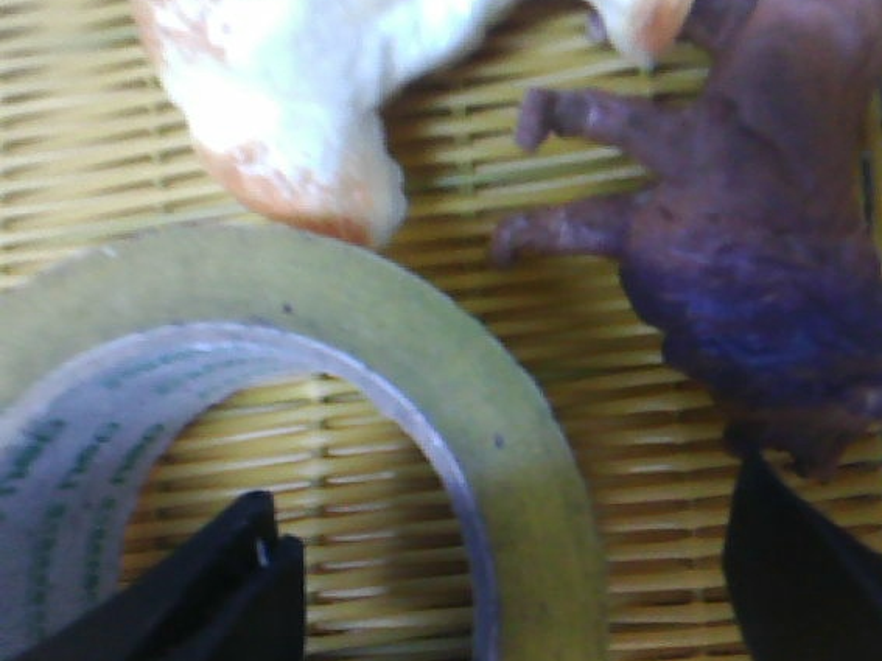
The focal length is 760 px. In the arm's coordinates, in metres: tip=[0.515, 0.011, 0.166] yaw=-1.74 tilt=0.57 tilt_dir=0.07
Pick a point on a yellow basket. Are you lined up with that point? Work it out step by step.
Yellow basket: pixel (98, 167)
Going straight down, the gripper lands at: (512, 542)
Error right in the picture: about -0.093 m
Error up in the picture: about 0.080 m
Picture right, in the arm's axes = (cos(yaw), sin(yaw)) = (cos(-1.74), sin(-1.74)) = (-0.168, -0.986)
Picture up, in the arm's axes = (-sin(yaw), cos(yaw)) = (0.986, -0.168)
Move = error right * picture right + error up * picture up = -0.093 * (-0.168, -0.986) + 0.080 * (0.986, -0.168) = (0.095, 0.078) m
Target = tip + move = (0.515, 0.011) + (0.095, 0.078) = (0.610, 0.089) m
Distance to move = sqrt(0.095^2 + 0.078^2) = 0.123 m
Lined up (within 0.02 m)? 0.123 >= 0.02, so no
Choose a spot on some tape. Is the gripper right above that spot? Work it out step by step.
Tape: pixel (140, 333)
Going straight down, the gripper lands at: (512, 542)
Error right in the picture: about -0.050 m
Error up in the picture: about 0.032 m
Picture right, in the arm's axes = (cos(yaw), sin(yaw)) = (cos(-1.74), sin(-1.74)) = (-0.168, -0.986)
Picture up, in the arm's axes = (-sin(yaw), cos(yaw)) = (0.986, -0.168)
Move = error right * picture right + error up * picture up = -0.050 * (-0.168, -0.986) + 0.032 * (0.986, -0.168) = (0.040, 0.044) m
Target = tip + move = (0.515, 0.011) + (0.040, 0.044) = (0.555, 0.055) m
Distance to move = sqrt(0.040^2 + 0.044^2) = 0.059 m
Lined up (within 0.02 m)? 0.059 >= 0.02, so no
